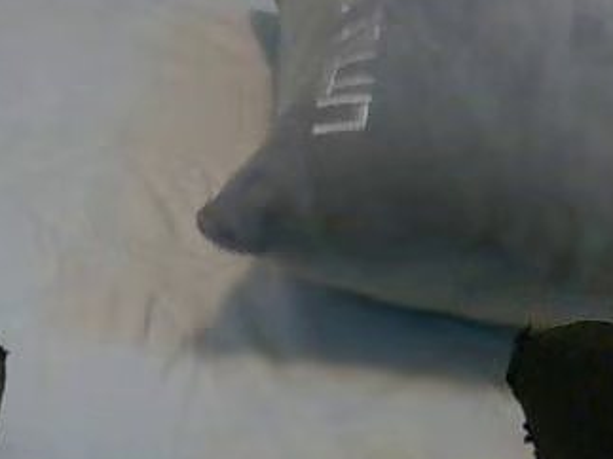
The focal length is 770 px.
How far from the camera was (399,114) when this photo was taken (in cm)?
30.2

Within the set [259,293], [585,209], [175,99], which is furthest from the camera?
[175,99]

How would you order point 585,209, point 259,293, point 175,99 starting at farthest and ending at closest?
point 175,99, point 259,293, point 585,209

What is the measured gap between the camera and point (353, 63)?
32.7 centimetres

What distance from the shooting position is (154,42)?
59.4 cm

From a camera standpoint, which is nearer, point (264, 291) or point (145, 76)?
point (264, 291)

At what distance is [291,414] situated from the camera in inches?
12.66

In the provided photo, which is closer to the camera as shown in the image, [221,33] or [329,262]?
[329,262]

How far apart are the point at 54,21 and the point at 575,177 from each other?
0.45 metres

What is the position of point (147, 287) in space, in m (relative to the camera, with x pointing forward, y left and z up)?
(0.369, 0.078, -0.028)

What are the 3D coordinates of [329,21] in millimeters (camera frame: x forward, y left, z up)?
(373, -9, 96)

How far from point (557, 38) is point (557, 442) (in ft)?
0.84

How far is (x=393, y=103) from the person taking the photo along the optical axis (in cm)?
30.5

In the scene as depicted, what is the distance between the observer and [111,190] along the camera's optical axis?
0.43m

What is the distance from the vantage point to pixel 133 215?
0.41 m

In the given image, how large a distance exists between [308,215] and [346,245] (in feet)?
0.06

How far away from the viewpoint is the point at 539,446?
0.329 ft

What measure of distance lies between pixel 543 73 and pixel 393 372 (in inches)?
5.43

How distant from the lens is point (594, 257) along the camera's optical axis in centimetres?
30.0

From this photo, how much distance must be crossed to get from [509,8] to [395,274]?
119mm

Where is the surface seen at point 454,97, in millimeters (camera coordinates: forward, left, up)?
(303, -54, 49)

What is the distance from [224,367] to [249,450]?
0.144ft
